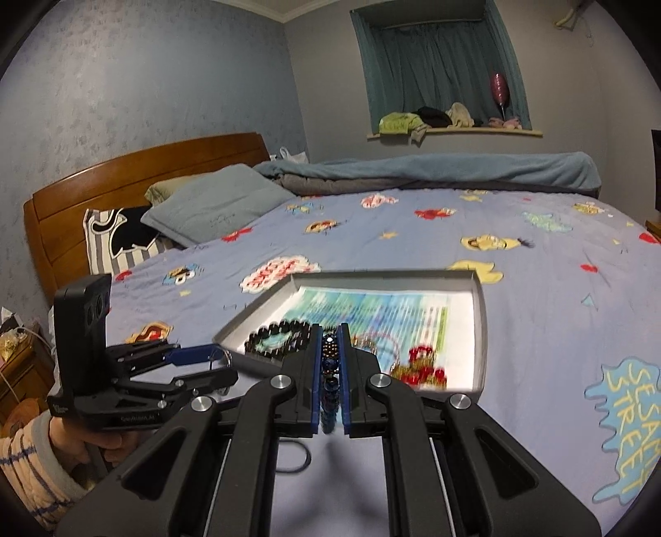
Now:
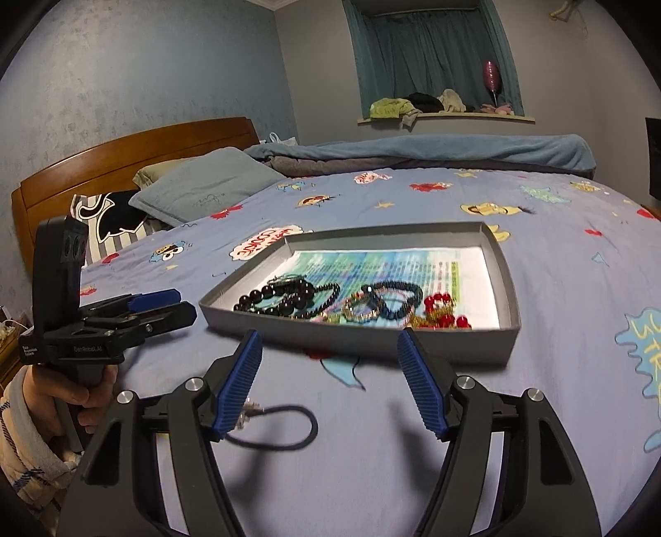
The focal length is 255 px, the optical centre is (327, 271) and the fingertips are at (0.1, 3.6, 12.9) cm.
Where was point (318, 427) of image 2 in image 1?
[311, 457]
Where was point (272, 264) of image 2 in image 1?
[279, 300]
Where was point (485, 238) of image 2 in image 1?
[475, 285]
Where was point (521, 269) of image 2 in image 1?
[506, 314]
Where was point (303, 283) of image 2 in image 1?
[306, 326]
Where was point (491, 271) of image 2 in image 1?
[476, 319]
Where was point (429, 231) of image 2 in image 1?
[423, 276]
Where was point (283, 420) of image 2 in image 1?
[283, 449]
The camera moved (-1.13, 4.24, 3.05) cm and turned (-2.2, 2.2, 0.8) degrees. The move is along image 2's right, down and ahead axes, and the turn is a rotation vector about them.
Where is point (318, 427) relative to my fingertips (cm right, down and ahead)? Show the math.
Match in image 1: (311, 457)
Lens distortion: too large to triangulate
Depth ≈ 13.2 cm
Right of the camera ≈ -0.5 cm
Down from the camera ≈ 9.3 cm
From the fingertips = (right, down, depth) − fingertips = (-0.5, 9.3, 13.2) − (0.1, 3.6, 12.9) = (-0.6, 5.7, 0.3) cm
If I closed now, would that point be between the fingertips? no
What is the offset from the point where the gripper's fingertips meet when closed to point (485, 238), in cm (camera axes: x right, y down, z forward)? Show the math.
Match in image 1: (475, 285)
Lens distortion: too large to triangulate
Depth ≈ 25.0 cm
Right of the camera ≈ 18.2 cm
Down from the camera ≈ -3.8 cm
From the fingertips = (right, down, depth) − fingertips = (18.2, -3.8, 25.0) − (0.1, 3.6, 12.9) = (18.1, -7.4, 12.1) cm
If I closed now, would that point be between the fingertips? no
